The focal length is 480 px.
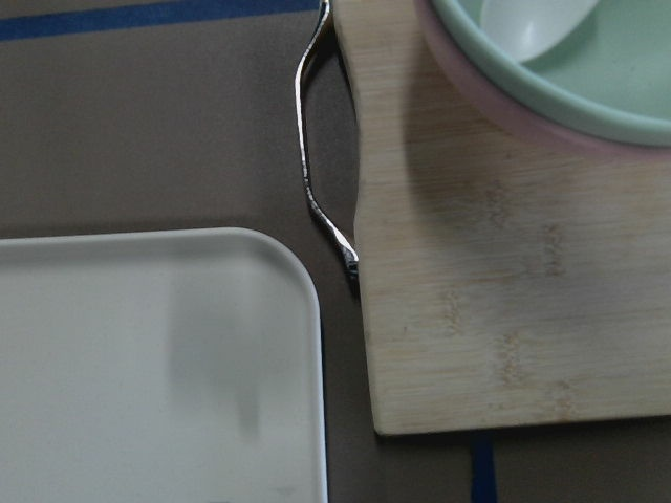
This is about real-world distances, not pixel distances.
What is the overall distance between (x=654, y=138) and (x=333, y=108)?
0.401 ft

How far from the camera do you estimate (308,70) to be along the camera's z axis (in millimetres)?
203

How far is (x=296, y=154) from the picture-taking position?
7.91 inches

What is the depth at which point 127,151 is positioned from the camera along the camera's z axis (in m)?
0.205

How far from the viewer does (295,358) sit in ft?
0.631

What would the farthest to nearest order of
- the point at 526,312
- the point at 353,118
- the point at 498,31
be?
the point at 353,118 > the point at 526,312 > the point at 498,31

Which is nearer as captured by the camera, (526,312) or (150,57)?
(526,312)

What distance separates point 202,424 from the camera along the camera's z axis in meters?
0.193

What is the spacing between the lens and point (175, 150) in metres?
0.204

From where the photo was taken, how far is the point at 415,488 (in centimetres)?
18.8

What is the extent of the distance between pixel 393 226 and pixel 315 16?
98 mm

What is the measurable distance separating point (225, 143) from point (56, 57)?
85 mm

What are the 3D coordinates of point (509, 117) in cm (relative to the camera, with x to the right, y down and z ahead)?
(4.5, -3.5, 12.7)

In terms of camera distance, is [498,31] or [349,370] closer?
[498,31]

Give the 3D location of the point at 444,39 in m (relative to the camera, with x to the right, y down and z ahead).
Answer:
(0.027, -0.054, 0.123)

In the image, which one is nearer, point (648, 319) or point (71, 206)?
point (648, 319)

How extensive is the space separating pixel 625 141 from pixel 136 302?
17.8cm

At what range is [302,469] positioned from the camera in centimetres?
18.9

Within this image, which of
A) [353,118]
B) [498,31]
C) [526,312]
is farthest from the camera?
[353,118]

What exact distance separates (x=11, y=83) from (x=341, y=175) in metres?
0.150

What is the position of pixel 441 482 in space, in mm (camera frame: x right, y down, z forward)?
(41, 90, 188)

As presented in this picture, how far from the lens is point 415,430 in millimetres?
176

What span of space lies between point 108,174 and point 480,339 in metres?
0.165
